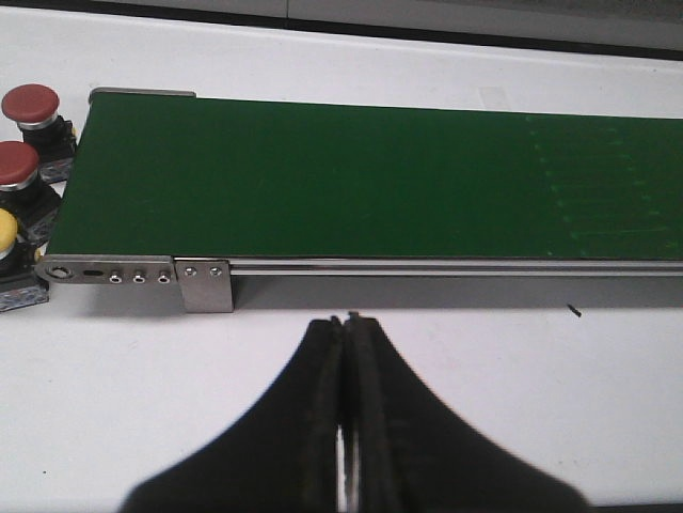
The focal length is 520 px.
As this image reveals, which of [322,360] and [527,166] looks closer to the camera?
[322,360]

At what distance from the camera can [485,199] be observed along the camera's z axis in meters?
0.388

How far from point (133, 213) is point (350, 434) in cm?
28.2

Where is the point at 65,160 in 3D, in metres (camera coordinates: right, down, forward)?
(-0.222, -0.058, 0.423)

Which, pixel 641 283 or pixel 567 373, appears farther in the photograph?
pixel 641 283

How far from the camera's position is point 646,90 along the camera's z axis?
24.09 inches

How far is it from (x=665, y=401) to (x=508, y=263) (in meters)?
0.162

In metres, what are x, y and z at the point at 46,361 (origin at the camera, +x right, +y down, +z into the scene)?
(-0.196, 0.085, 0.350)

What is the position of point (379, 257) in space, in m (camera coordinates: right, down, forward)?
(0.025, 0.016, 0.348)

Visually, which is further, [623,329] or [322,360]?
[623,329]

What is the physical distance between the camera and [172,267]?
329 mm

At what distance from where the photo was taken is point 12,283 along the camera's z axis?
344 mm

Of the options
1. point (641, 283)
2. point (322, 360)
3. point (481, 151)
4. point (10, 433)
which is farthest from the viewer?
point (641, 283)

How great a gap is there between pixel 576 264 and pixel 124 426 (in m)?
0.318

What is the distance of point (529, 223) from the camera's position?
0.379 meters

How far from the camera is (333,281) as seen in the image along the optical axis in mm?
411

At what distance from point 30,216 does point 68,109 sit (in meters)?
0.151

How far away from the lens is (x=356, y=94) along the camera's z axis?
1.792 ft

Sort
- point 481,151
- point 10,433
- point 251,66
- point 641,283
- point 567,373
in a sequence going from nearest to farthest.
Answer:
point 10,433 < point 567,373 < point 481,151 < point 641,283 < point 251,66

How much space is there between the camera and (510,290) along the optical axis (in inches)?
16.79

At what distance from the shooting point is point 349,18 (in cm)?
59.9

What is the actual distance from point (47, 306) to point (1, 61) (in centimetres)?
28.5

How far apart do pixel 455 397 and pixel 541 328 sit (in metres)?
0.095
